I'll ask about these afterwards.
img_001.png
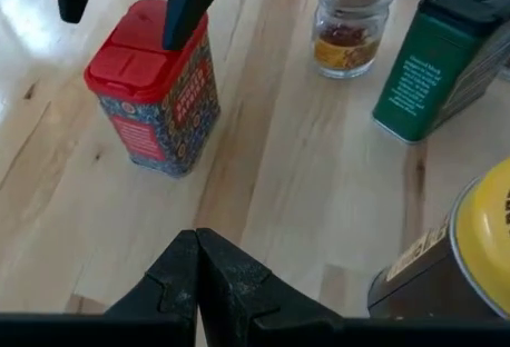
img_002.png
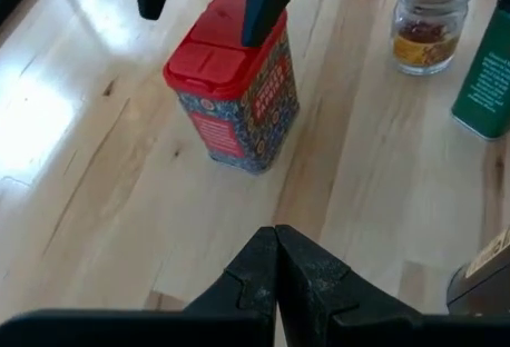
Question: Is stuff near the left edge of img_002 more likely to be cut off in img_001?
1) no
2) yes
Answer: 2

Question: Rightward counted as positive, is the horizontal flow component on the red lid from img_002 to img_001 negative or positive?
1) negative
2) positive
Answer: 1

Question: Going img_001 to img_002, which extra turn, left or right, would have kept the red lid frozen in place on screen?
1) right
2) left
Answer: 1

